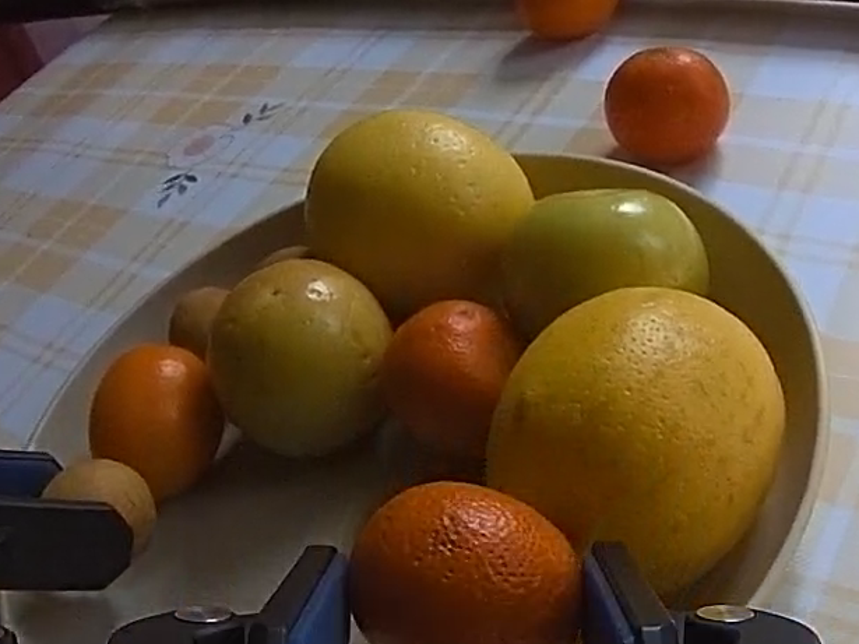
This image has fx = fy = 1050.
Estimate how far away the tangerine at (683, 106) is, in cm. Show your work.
Physical size: about 3.8 cm
Opposite edges: (605, 106), (729, 106)
Apparent size = 729 - 605 = 124 px
Depth = focal length * physical size / apparent size = 1050 * 3.8 / 124 = 32.2 cm
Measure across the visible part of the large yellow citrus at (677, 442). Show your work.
Physical size: about 5.1 cm
Opposite edges: (520, 360), (767, 490)
Apparent size = sqrt((767 - 520)^2 + (490 - 360)^2) = 279 px
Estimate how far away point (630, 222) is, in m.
0.227
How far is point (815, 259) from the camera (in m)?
0.267
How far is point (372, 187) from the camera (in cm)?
25.7
